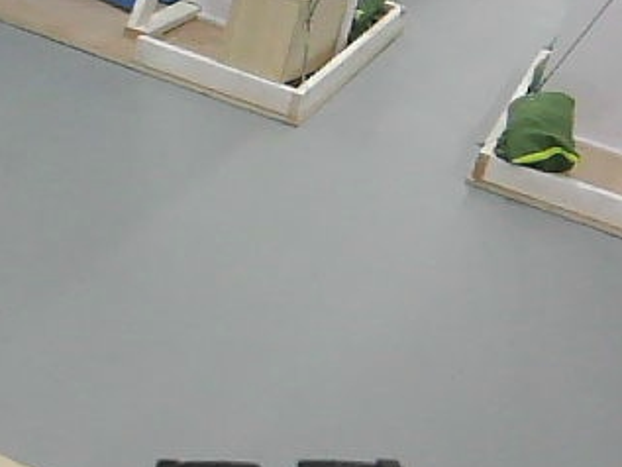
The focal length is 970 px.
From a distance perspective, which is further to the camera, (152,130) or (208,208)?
(152,130)

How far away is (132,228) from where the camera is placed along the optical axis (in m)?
2.059

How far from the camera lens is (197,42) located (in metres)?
3.018

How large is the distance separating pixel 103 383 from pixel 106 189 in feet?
2.189

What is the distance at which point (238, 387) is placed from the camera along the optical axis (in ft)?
5.528

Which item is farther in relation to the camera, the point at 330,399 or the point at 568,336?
the point at 568,336

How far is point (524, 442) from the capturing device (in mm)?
1731

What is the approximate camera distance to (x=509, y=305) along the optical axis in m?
2.118

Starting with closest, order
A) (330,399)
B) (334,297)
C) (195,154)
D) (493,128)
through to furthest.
(330,399) < (334,297) < (195,154) < (493,128)

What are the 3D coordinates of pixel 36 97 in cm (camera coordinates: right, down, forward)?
(-70.6, -35.1, 249.1)

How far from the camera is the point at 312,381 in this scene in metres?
1.748

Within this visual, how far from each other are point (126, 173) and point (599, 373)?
3.696 ft

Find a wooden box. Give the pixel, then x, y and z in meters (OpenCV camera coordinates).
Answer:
(289, 22), at (-0.061, -0.571, 2.653)

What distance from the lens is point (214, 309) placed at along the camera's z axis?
1.867 meters

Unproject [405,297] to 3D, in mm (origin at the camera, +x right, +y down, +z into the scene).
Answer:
(197, 134, 2058)

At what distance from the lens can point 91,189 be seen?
2157 mm

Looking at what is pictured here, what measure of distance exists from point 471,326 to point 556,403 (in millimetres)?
244

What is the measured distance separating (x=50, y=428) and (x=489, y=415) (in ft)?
2.575
